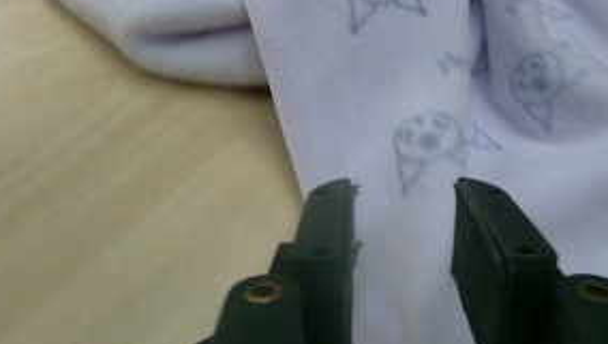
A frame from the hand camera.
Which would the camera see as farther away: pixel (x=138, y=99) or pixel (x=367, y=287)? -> Pixel (x=138, y=99) sits farther back.
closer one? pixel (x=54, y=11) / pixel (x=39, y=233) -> Should be pixel (x=39, y=233).
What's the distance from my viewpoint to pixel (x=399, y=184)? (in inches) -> 5.1 in from the camera.
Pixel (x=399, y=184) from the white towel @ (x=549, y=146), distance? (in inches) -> That's roughly 3.0 in.
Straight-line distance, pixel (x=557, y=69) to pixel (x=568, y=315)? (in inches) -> Around 5.4 in.
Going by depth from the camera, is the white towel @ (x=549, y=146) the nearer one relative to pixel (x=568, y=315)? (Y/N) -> N
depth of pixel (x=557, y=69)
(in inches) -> Around 6.6 in.
